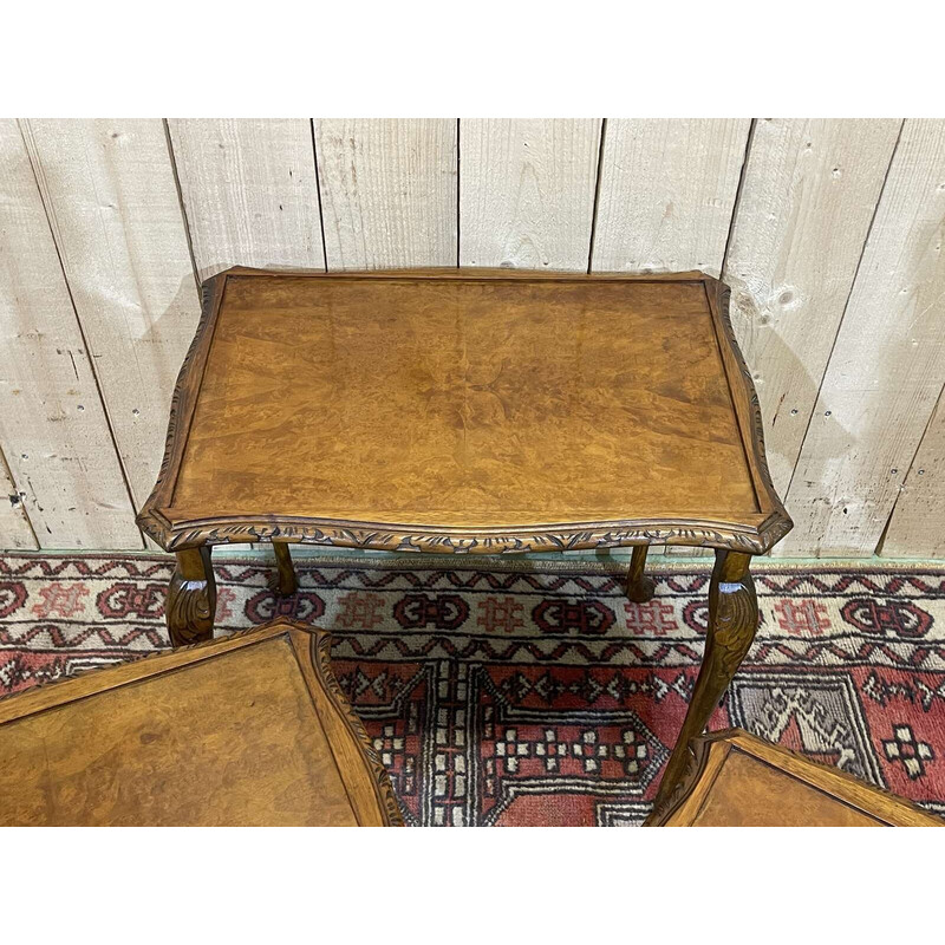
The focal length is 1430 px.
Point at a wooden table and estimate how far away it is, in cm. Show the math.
Position in the image: (469, 429)
Endpoints: (171, 410), (762, 448)
Size in pixels = sqrt((762 - 171)**2 + (448 - 410)**2) = 592 px
Actual size ~ 51.0 cm
Depth = focal length * actual size / size in pixels = 1430 * 51.0 / 592 = 123.2 cm
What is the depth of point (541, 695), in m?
1.525
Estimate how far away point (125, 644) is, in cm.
157.6
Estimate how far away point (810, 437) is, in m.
1.561
